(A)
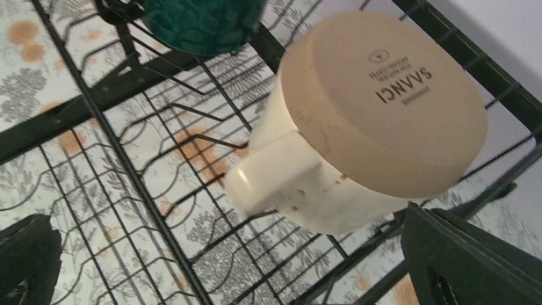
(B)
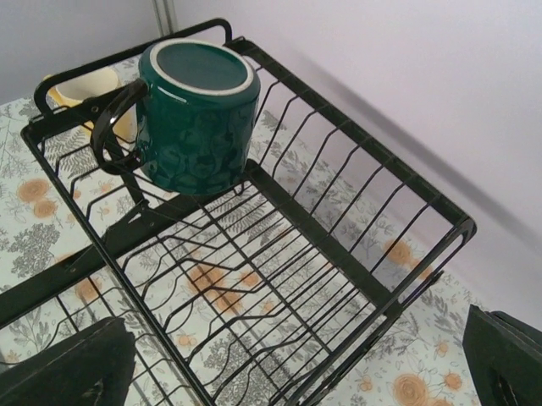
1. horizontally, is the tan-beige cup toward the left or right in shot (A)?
right
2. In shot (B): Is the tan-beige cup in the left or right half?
left
